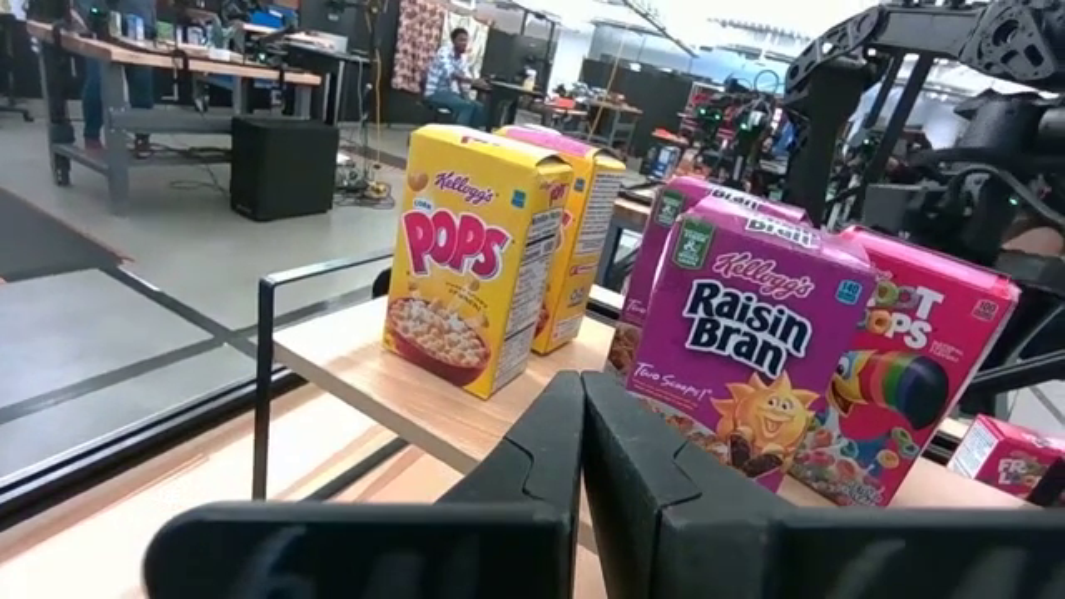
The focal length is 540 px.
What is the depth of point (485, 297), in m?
0.271
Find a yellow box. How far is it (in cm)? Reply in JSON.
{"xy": [490, 182], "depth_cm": 25.4}
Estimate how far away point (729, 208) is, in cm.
22.3
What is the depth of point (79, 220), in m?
2.791
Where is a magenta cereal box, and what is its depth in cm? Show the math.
Location: (762, 285)
Edge pixels: (652, 295), (831, 375)
Size in pixels = sqrt((831 - 652)**2 + (375 - 295)**2) = 196 px
Actual size ~ 7.6 cm
Distance = focal length * actual size / size in pixels = 540 * 7.6 / 196 = 20.9 cm
